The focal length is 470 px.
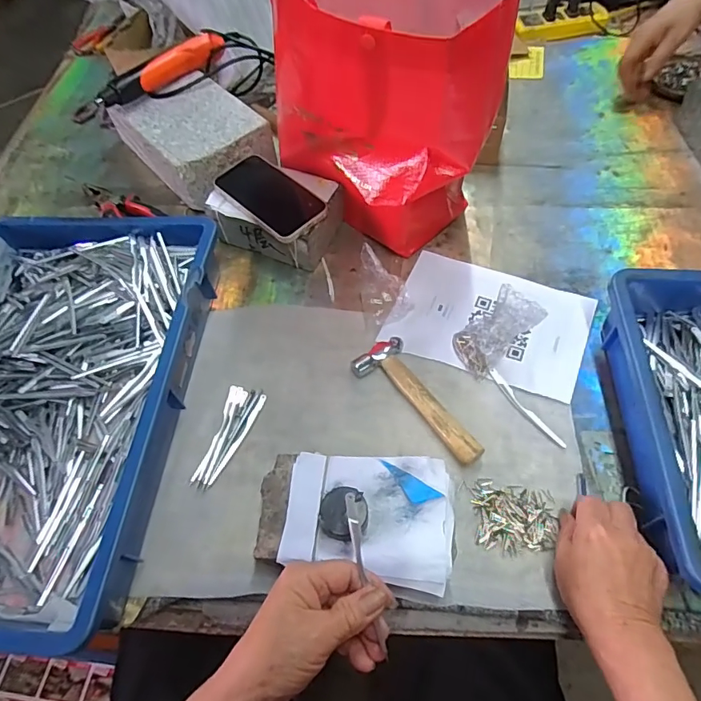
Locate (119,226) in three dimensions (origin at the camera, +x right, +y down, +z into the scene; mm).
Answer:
(-276, -148, 558)

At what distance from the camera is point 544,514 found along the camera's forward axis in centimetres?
41.5

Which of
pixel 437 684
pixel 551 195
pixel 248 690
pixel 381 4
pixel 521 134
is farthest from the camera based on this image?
pixel 521 134

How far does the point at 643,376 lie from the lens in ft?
1.324

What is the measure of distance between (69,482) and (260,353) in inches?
8.62

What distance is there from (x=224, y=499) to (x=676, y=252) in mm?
578

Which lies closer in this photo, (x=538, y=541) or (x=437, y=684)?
(x=538, y=541)

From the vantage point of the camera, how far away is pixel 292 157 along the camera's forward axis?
0.560 metres

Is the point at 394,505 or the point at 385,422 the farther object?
the point at 385,422

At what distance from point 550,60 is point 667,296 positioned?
1.629ft

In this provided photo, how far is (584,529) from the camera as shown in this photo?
35.5 centimetres

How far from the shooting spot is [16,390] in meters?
0.481

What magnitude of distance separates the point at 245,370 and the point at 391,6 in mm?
426

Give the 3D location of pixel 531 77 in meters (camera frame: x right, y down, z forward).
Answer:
(0.291, -0.439, 0.748)

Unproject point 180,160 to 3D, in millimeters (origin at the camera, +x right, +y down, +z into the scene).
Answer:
(-213, -238, 583)

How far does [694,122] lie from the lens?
63.3 centimetres

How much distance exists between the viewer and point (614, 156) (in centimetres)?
64.4

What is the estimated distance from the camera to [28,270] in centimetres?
51.1

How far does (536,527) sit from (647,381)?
0.520 feet

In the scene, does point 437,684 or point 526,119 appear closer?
point 437,684

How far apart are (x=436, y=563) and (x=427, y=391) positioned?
0.166 meters

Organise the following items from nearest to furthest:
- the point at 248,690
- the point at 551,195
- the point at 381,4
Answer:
the point at 248,690
the point at 381,4
the point at 551,195

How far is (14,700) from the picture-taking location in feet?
1.873
